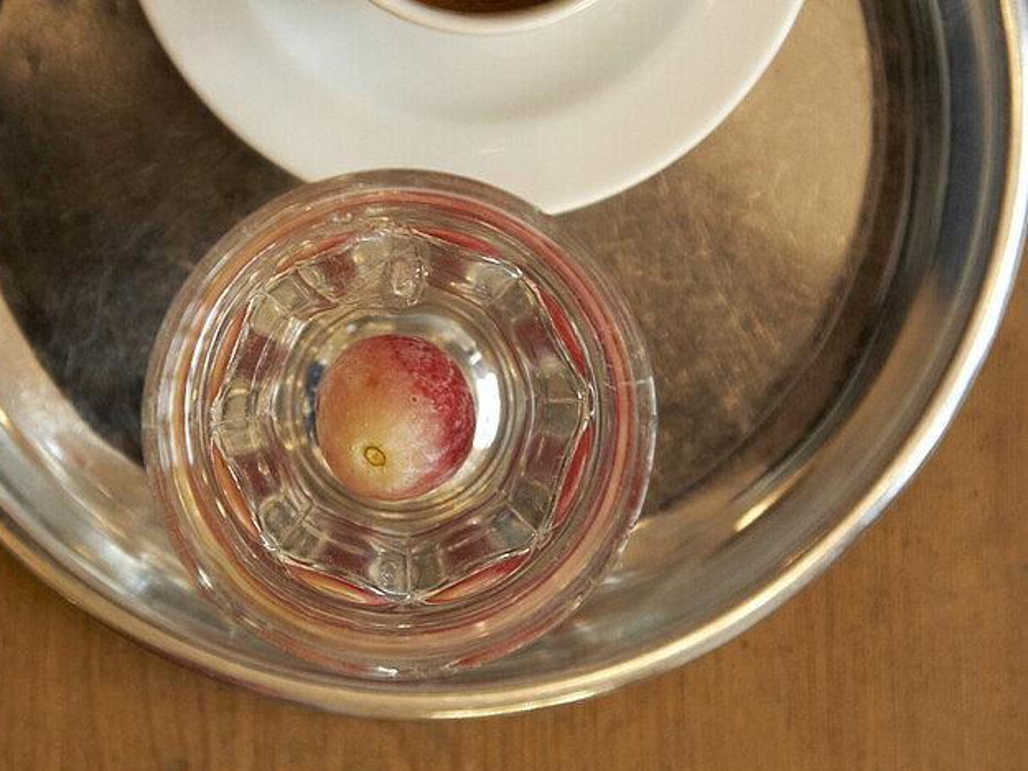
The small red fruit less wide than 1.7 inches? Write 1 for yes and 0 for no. 1
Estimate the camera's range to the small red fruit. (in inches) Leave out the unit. 12.4
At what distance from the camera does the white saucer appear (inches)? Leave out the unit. 12.4
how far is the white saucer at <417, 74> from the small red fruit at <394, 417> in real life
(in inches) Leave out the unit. 2.1
